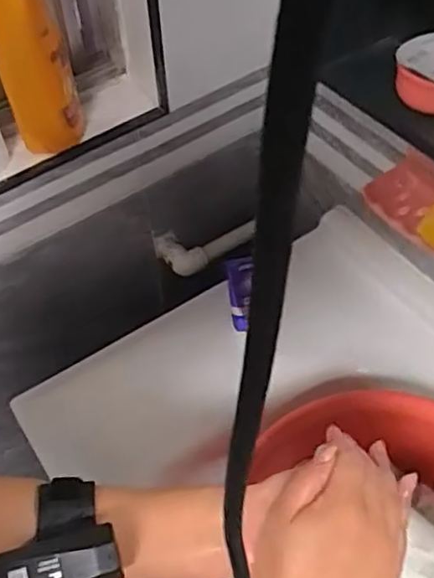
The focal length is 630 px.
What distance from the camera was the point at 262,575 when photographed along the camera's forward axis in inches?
14.10

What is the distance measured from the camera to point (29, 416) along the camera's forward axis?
74.3cm

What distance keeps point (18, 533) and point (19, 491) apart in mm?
27

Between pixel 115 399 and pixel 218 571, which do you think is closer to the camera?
pixel 218 571

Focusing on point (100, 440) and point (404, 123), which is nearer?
point (404, 123)

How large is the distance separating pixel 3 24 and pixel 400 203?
0.478m

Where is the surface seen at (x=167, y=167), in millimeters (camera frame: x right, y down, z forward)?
(-71, -173, 908)

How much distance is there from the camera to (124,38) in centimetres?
87.8

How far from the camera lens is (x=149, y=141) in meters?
0.866

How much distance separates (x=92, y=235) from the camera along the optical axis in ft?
2.970

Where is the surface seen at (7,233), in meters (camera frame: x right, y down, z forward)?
(-0.265, -0.070, 0.785)

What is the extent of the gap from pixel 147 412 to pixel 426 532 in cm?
38.9

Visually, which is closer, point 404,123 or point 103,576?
point 103,576

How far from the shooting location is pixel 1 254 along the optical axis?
799mm

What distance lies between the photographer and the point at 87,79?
35.58 inches

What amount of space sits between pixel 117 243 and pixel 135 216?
49mm

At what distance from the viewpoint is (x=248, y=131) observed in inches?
38.99

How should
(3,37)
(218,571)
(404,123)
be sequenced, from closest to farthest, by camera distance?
1. (218,571)
2. (404,123)
3. (3,37)

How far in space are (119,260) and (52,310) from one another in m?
0.127

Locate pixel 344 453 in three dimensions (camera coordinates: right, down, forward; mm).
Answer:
(81, 106, 408)

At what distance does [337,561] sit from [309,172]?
646 millimetres

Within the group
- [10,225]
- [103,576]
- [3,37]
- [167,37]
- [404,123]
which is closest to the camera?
[103,576]

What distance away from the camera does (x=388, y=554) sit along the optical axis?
37.0cm
